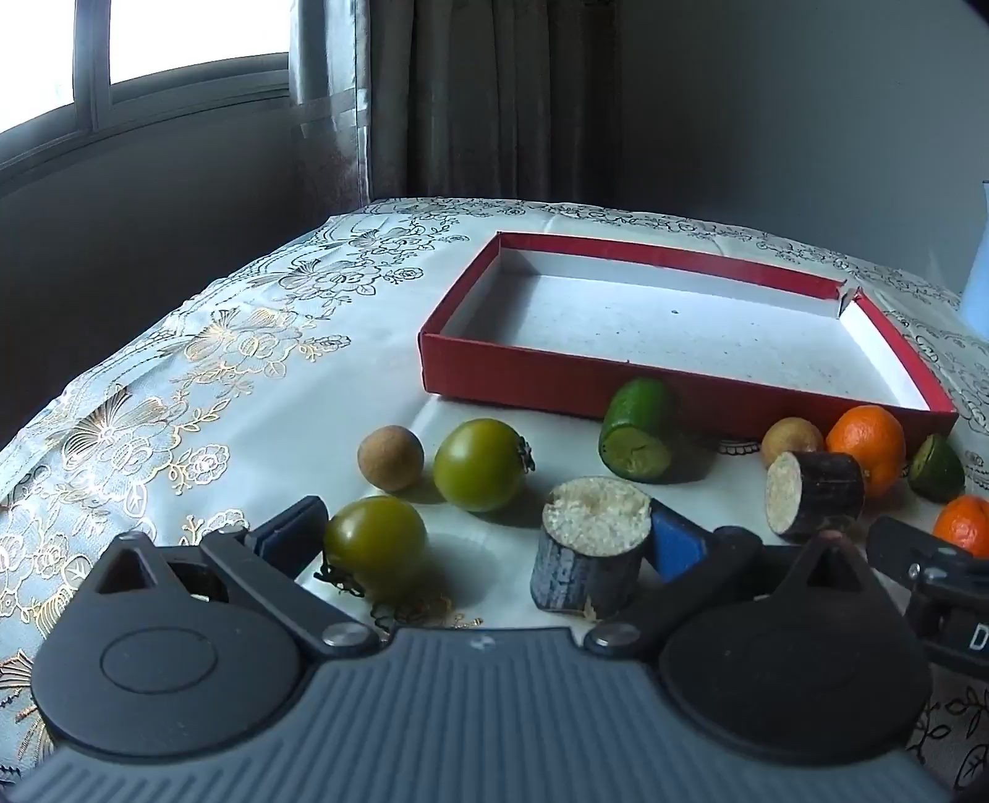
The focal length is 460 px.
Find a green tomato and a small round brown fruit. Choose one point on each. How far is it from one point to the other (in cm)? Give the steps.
Green tomato: pixel (482, 461), depth ≈ 16.7 cm
Small round brown fruit: pixel (389, 456), depth ≈ 17.9 cm
Offset across the image ≈ 3.7 cm
Depth offset = 17.9 - 16.7 = 1.2 cm
Straight-line distance = √(offset across the image² + depth offset²) = √(3.7² + 1.2²) = 3.9 cm
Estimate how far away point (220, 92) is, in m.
0.547
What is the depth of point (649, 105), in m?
1.023
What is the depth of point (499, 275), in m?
0.354
